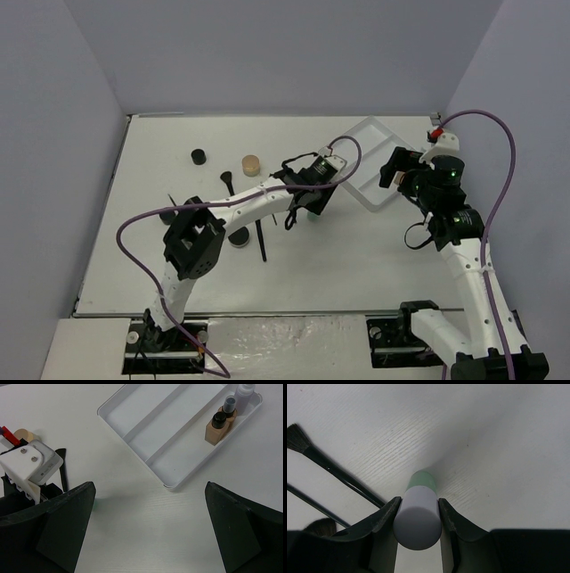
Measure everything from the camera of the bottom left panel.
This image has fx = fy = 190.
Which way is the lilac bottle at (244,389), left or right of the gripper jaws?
right
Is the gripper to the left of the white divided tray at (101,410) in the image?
no
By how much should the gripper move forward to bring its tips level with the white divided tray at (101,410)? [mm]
~305 millimeters
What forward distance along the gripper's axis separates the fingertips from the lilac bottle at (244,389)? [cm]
~22.6 centimeters
